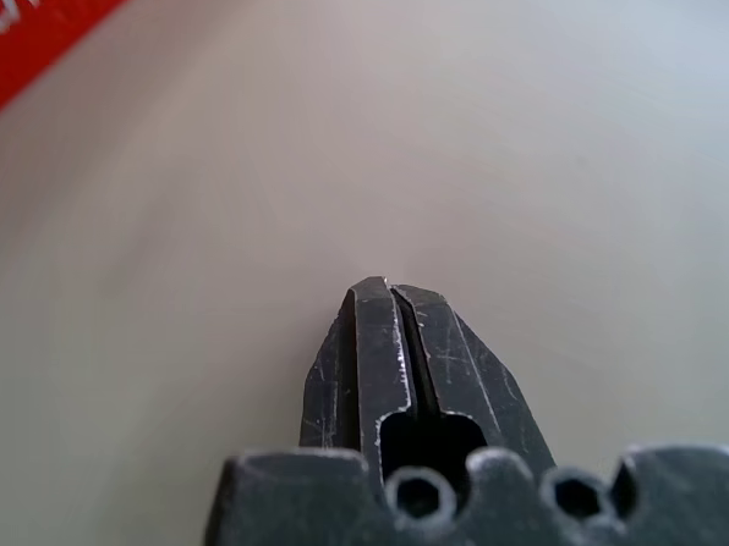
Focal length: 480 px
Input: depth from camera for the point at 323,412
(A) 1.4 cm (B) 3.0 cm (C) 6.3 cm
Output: (C) 6.3 cm
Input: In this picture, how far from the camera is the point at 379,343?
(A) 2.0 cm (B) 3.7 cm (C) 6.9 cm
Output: (C) 6.9 cm
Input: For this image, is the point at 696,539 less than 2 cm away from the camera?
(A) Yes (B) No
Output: (B) No
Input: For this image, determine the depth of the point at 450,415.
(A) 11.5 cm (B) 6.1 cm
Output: (B) 6.1 cm
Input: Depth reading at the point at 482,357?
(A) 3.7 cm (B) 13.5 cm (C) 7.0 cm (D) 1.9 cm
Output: (C) 7.0 cm
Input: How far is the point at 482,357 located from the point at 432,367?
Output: 0.8 cm
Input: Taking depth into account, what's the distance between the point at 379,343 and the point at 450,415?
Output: 1.4 cm
